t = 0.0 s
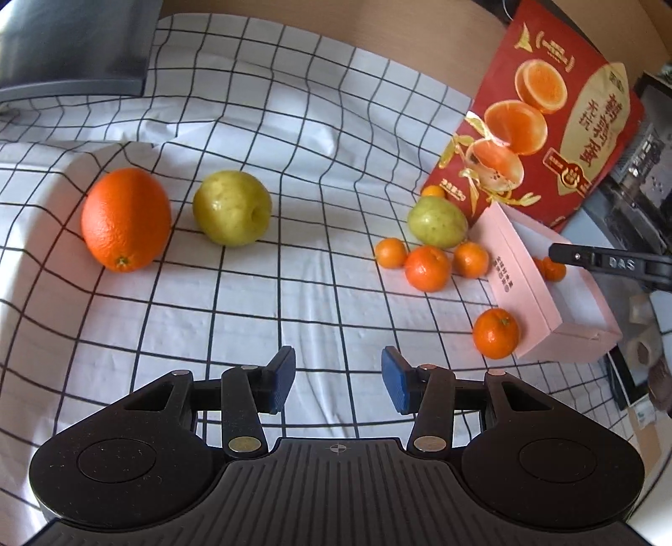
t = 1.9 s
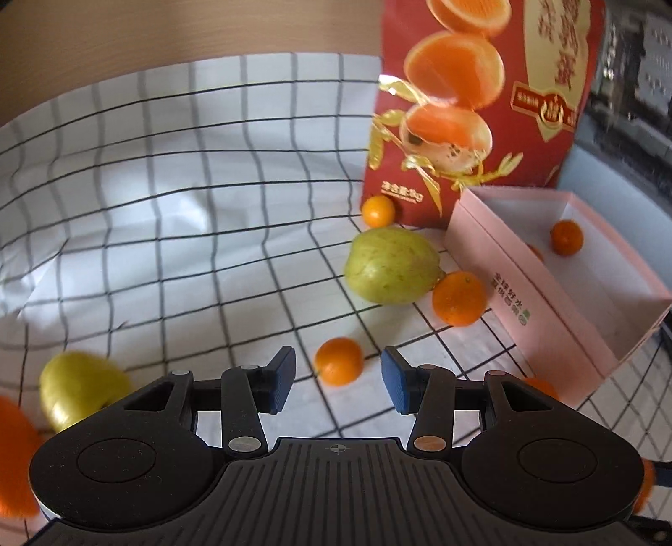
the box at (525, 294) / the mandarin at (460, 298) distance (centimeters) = 5
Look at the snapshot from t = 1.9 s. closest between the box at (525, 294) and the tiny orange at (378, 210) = box
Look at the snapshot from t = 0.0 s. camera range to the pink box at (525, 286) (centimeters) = 29
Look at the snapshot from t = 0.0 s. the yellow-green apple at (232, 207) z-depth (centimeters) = 21
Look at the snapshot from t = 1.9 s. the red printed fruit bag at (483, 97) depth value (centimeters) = 22
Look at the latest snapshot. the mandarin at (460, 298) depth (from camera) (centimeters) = 21
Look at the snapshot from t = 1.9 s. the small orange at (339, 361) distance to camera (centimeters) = 17
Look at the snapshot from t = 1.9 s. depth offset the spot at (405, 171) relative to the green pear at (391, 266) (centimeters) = 8
